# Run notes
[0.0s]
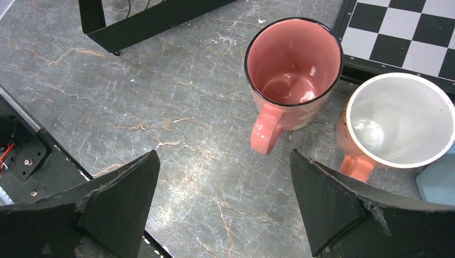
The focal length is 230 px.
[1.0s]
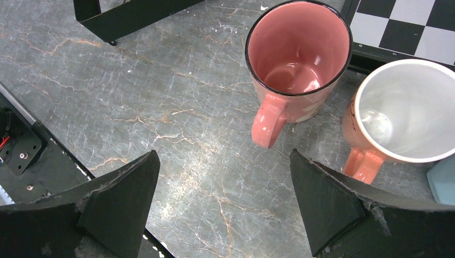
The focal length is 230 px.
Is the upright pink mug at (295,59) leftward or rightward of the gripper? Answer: Right.
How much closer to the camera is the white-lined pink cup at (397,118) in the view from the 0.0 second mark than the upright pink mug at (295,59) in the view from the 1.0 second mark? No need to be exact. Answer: 4 centimetres.
